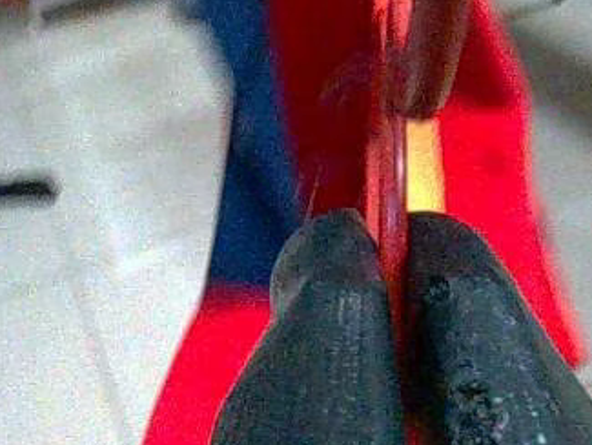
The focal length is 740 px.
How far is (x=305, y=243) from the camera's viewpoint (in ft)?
0.285

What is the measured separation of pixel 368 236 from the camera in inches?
3.43

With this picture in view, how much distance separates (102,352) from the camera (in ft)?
3.245

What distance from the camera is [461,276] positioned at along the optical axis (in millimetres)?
71

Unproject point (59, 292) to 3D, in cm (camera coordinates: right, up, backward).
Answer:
(-33.6, -9.9, -106.6)

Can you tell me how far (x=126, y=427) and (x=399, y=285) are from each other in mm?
902

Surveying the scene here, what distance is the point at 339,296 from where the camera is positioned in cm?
7.0

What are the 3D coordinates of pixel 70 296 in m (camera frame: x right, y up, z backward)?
(-0.319, -0.103, -1.061)

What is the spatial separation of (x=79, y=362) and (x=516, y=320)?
38.59 inches

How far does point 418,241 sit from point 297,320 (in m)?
0.018

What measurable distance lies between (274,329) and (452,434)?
0.069ft

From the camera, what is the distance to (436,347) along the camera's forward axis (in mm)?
65

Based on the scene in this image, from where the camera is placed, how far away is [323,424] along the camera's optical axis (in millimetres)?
58

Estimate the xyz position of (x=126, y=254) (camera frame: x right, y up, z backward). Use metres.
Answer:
(-0.250, -0.046, -1.106)

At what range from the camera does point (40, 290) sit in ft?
3.522

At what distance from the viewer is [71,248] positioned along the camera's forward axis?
1131 mm
